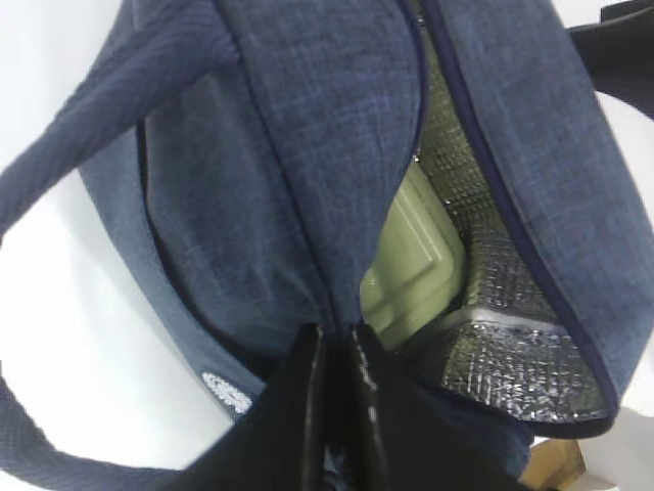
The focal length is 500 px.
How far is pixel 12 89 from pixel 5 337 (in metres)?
0.13

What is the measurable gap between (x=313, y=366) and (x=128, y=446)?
221mm

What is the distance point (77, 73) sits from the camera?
28.4 cm

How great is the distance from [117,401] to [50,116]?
0.16m

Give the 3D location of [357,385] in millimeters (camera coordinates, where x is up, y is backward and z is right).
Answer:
(-29, -92, 5)

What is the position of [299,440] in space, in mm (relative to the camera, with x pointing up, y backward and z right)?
(-30, -72, -4)

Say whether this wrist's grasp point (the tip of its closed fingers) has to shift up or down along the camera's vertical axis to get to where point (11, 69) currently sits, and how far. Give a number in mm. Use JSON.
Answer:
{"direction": "up", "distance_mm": 120}

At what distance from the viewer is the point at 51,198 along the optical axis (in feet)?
0.89

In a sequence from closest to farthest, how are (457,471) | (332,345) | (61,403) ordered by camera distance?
(457,471) < (332,345) < (61,403)

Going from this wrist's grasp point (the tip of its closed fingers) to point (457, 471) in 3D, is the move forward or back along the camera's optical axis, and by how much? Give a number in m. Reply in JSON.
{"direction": "back", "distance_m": 0.056}

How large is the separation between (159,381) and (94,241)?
0.08 metres

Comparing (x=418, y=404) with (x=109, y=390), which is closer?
(x=418, y=404)

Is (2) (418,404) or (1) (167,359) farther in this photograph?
(1) (167,359)

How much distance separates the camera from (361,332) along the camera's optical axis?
0.357 ft

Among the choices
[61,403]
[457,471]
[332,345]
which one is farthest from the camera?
[61,403]

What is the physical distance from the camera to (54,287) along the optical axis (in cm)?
26.5

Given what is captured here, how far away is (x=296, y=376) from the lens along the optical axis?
0.299 ft

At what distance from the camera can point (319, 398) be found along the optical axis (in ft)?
0.29

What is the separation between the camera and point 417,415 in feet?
0.26

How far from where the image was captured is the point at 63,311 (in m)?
0.27

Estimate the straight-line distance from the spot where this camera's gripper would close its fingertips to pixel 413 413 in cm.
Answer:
4.2

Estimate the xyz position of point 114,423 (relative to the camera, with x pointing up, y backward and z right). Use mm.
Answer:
(-103, -268, -112)

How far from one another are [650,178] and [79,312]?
51.1cm

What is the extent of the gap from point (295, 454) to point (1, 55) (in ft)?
0.95

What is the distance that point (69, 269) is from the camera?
269 millimetres

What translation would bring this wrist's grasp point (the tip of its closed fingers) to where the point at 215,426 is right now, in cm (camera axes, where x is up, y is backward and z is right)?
(-7.7, -16.9, -6.7)
